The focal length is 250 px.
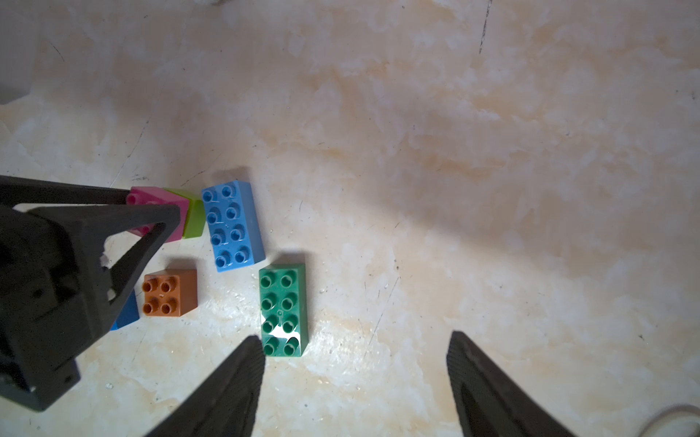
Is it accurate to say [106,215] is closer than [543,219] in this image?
Yes

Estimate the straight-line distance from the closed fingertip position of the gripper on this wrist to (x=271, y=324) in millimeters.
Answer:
116

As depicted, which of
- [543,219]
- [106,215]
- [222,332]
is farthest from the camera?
[222,332]

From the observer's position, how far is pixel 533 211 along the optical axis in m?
0.194

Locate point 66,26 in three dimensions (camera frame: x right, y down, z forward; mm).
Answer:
(-266, -164, 229)

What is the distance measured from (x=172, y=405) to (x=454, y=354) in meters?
0.263

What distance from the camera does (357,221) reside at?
0.676 ft

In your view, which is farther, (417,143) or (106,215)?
(417,143)

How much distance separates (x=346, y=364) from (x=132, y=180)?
0.246 m

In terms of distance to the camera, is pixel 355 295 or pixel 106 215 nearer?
pixel 106 215

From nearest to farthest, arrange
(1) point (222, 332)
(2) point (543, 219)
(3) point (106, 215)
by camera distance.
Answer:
1. (3) point (106, 215)
2. (2) point (543, 219)
3. (1) point (222, 332)

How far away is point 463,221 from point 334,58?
0.165m

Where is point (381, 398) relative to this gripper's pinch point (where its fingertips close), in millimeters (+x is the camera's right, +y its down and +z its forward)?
(25, 92, 109)

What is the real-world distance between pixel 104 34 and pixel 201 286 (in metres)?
0.234

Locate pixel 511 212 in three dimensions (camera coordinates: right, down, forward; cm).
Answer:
(12.8, -0.2, 19.6)

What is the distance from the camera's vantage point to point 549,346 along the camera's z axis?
19.3cm

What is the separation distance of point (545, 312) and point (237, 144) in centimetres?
28.5

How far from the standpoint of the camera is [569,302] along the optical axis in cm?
19.2

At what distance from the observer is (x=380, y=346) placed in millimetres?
204

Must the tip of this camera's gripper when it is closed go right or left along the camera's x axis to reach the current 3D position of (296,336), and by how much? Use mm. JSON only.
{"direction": "left", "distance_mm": 43}

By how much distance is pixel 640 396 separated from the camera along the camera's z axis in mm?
188

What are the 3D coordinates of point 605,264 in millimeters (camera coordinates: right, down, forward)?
(197, 36, 190)

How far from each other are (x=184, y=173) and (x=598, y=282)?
35.3 centimetres

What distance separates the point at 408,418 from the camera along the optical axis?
0.665 feet

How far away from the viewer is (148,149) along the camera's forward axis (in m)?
0.222

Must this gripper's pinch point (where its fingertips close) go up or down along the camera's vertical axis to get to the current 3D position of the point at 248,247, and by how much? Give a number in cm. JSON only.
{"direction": "up", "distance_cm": 2.6}

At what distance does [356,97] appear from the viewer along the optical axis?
0.206 m
